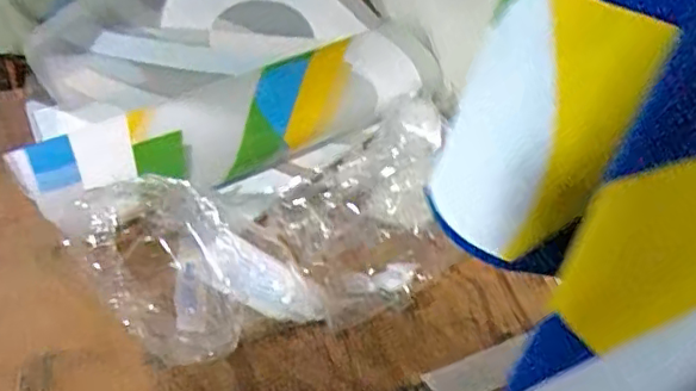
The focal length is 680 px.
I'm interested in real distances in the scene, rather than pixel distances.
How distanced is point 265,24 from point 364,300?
569 millimetres

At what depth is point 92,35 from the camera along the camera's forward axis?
1007 mm

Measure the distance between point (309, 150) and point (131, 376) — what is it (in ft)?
1.155

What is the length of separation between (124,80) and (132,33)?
8.0 centimetres

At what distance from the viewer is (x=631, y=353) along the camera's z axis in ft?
0.839

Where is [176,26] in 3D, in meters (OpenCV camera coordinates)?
(-0.257, -0.253, 1.022)

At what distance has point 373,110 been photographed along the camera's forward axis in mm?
900

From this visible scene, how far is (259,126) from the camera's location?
0.798m

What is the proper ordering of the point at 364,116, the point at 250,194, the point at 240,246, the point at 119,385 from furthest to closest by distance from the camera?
1. the point at 364,116
2. the point at 250,194
3. the point at 240,246
4. the point at 119,385

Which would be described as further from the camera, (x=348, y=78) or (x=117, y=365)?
(x=348, y=78)

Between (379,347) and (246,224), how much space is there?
214 mm

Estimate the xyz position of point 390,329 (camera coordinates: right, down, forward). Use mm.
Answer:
(41, 130, 661)

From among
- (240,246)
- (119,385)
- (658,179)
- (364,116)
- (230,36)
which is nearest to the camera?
(658,179)

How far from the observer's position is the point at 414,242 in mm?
735

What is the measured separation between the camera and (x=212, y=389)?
0.607 metres

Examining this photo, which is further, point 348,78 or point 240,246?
point 348,78

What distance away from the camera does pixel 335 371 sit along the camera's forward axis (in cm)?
63.0

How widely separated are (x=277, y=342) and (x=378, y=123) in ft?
1.171

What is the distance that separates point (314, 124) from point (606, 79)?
0.583m

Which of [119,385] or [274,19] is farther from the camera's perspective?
[274,19]

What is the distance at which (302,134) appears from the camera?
84.5 cm

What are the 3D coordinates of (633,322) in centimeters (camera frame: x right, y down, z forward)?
(10.7, 4.7, 25.4)

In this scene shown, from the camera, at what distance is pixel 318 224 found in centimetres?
64.6
